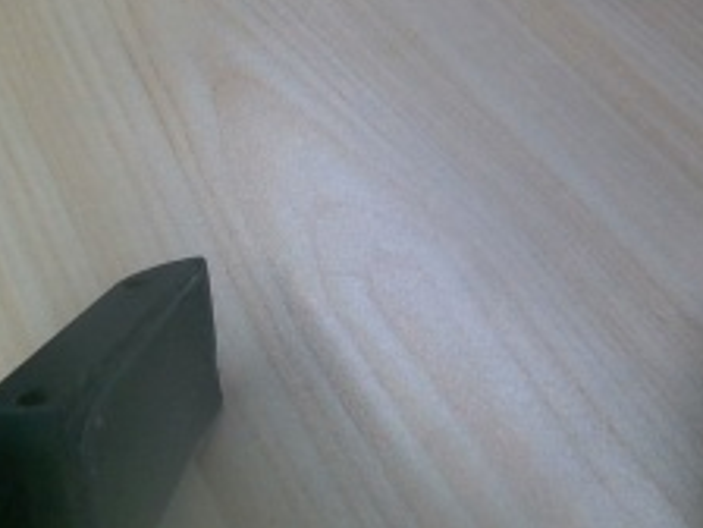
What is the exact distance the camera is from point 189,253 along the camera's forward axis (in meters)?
0.119

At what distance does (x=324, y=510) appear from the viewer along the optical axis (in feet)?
0.316

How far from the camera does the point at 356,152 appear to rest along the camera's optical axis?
124mm

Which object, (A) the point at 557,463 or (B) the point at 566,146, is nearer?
(A) the point at 557,463

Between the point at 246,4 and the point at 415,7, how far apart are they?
0.036 m

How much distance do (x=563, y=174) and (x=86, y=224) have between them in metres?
0.084

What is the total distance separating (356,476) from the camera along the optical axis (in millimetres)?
98

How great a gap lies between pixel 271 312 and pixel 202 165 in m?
0.033

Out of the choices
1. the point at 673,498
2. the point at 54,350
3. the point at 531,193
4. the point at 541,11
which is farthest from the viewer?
the point at 541,11

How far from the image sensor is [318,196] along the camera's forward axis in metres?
0.121

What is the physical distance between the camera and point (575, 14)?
0.442 feet

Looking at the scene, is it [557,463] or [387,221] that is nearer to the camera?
[557,463]

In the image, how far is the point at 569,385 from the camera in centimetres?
10.0

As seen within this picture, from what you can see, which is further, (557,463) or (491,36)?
(491,36)

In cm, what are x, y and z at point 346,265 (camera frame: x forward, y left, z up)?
(11.4, 0.0, 0.0)

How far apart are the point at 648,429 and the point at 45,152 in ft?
0.377

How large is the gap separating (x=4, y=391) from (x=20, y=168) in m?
0.082

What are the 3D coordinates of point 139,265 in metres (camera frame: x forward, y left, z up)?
(0.118, 0.035, 0.000)

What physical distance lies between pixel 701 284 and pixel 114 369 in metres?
0.088

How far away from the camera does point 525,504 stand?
0.305ft

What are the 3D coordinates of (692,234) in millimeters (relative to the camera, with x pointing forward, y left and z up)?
(109, -57, 5)

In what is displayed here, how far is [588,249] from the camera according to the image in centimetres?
11.0

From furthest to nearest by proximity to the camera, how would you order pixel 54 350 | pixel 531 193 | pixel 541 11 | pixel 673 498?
pixel 541 11
pixel 531 193
pixel 673 498
pixel 54 350
